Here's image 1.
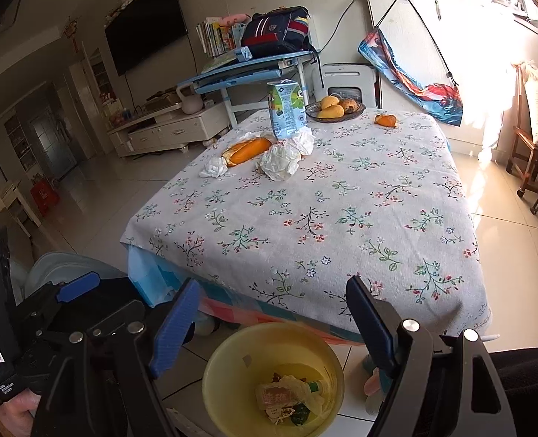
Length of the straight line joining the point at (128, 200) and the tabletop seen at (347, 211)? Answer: approximately 66.0in
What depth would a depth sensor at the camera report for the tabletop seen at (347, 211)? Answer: approximately 9.7in
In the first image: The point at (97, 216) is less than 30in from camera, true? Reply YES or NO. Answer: NO
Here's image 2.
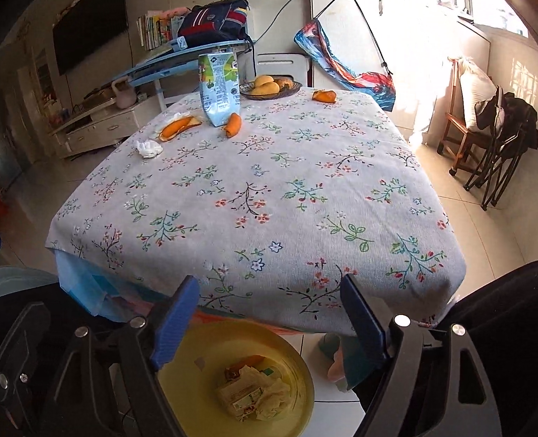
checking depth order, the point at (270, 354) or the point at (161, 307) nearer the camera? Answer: the point at (161, 307)
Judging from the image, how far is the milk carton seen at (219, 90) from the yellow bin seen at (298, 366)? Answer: approximately 16.5in
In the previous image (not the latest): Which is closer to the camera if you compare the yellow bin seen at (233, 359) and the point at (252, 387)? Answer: the yellow bin seen at (233, 359)
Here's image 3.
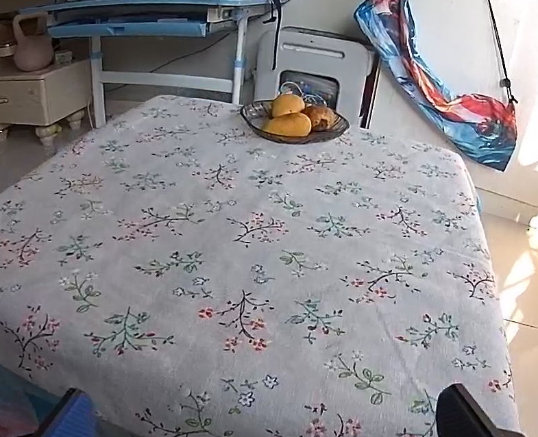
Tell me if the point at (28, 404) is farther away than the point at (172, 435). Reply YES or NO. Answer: YES
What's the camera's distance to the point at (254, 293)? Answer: approximately 11.7in
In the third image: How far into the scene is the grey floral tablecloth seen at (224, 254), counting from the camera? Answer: approximately 13.2in
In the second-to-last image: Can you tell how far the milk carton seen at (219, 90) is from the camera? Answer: approximately 11.4in
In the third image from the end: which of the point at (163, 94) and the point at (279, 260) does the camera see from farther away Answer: the point at (163, 94)
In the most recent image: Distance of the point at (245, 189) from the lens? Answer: approximately 17.1in
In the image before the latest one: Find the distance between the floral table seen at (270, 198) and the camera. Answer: approximately 7.4in
